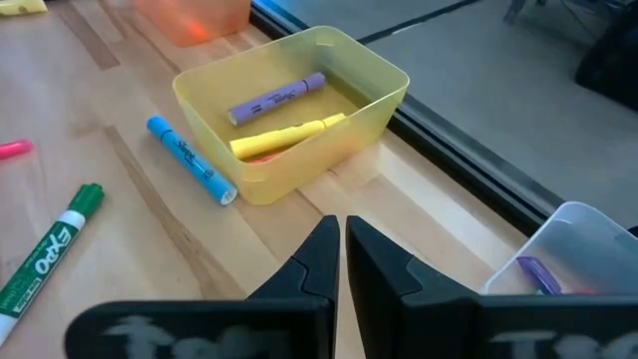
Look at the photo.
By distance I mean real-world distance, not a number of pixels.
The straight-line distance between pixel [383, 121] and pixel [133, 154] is 9.3 inches.
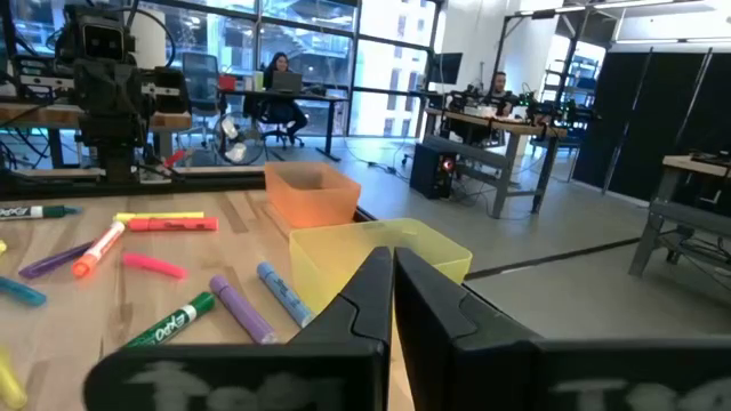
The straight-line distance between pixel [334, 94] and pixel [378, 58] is 31.6 inches.
